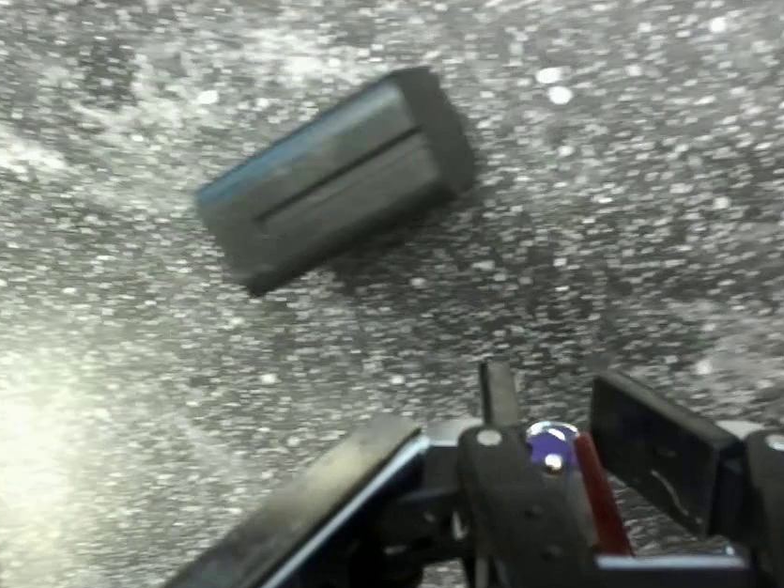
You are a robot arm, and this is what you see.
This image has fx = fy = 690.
What depth would a depth sensor at the camera report for the small black box at column 340, row 179? -> About 21.5 cm.
Planning a pinch grasp on the small black box at column 340, row 179: how wide is it? -> About 4.0 cm.
Please tell me how long the small black box at column 340, row 179 is. -> About 9.3 cm.
